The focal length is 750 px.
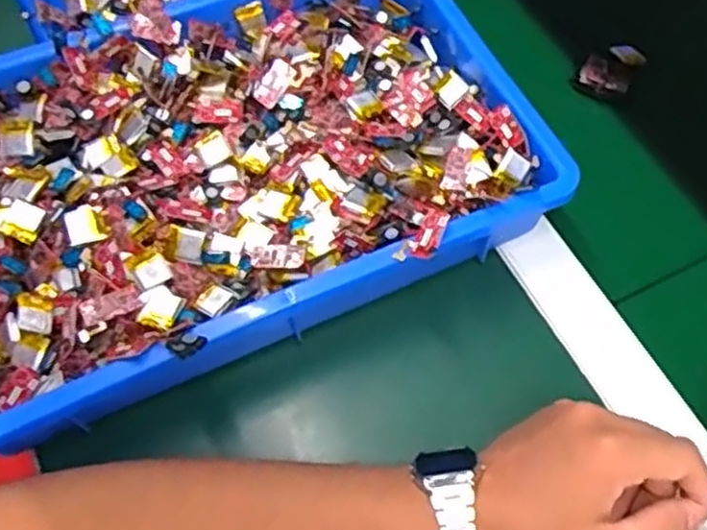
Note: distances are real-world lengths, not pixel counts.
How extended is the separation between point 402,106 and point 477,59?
6.9 cm

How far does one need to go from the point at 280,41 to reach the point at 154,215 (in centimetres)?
15.9

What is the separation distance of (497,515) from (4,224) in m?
0.30

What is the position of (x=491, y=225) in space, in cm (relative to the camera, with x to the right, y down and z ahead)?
(7.8, -2.3, 42.2)

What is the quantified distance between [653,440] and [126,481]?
24.5 cm

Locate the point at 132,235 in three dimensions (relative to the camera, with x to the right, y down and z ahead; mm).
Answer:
(-123, -17, 424)

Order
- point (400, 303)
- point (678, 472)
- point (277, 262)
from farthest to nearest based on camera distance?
point (400, 303) > point (277, 262) > point (678, 472)

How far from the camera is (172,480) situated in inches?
14.18

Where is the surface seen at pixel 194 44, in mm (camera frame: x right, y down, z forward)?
(-105, -146, 501)

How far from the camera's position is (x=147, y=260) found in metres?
0.41

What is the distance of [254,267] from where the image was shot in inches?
16.61

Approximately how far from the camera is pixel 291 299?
1.304ft

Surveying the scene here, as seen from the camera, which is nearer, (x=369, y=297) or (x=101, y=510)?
(x=101, y=510)

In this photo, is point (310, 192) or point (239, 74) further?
point (239, 74)

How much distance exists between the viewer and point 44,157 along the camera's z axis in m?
0.46

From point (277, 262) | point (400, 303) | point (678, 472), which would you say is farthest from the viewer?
point (400, 303)

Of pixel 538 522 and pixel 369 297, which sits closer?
pixel 538 522

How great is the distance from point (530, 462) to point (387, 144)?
20.1cm

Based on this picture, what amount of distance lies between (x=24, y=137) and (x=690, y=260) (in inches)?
16.43

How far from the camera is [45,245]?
420mm

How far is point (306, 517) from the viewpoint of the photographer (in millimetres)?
360

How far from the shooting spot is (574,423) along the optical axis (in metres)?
0.36

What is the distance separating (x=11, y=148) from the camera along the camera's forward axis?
45.1cm
